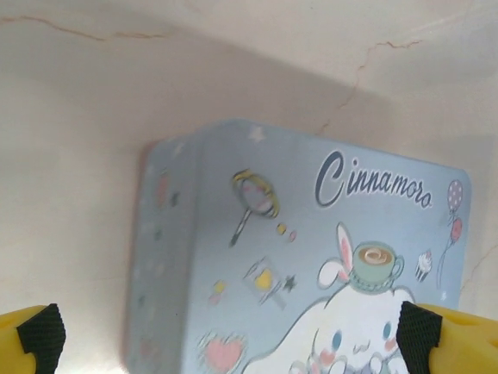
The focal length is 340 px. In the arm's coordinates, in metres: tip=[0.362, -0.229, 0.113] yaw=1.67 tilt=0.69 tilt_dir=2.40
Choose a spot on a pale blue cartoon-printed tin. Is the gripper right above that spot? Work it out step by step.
Pale blue cartoon-printed tin: pixel (284, 244)
Going straight down, the gripper lands at: (201, 302)
Error right in the image ≈ 0.034 m
Error up in the image ≈ 0.016 m
Image right, in the arm's axes = (cos(yaw), sin(yaw)) = (cos(1.67), sin(1.67)) = (-0.099, 0.995)
Image up, in the arm's axes = (-sin(yaw), cos(yaw)) = (-0.995, -0.099)
Move = error right × image right + error up × image up = 0.034 × (-0.099, 0.995) + 0.016 × (-0.995, -0.099) = (-0.019, 0.032) m
Target = tip + move = (0.362, -0.229) + (-0.019, 0.032) = (0.343, -0.197) m
Distance to move = √((-0.019)² + 0.032²) = 0.037 m
Lined up (within 0.02 m)? 0.037 ≥ 0.02, so no
